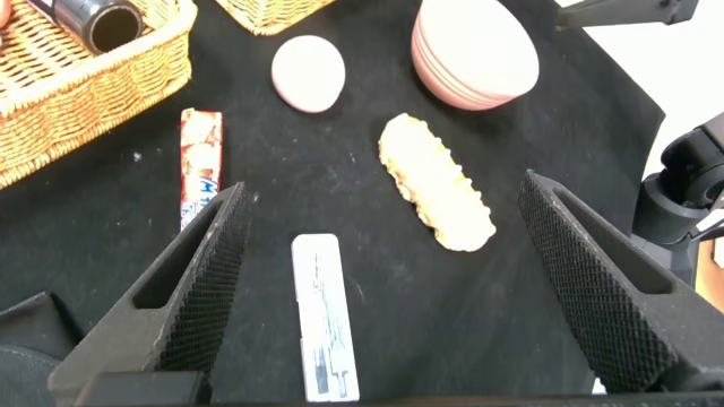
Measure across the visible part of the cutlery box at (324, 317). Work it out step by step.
True span: about 3.5 cm
Opposite edges: (300, 320), (347, 315)
Apparent span = sqrt((347 - 300)^2 + (320 - 315)^2) = 47 px
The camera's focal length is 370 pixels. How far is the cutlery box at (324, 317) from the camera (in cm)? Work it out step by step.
Distance = focal length * true span / apparent span = 370 * 3.5 / 47 = 27.6 cm
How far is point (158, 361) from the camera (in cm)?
6.5
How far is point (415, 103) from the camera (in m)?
0.405
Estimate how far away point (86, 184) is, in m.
0.248
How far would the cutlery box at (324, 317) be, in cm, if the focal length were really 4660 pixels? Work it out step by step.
Distance = focal length * true span / apparent span = 4660 * 3.5 / 47 = 347.0 cm
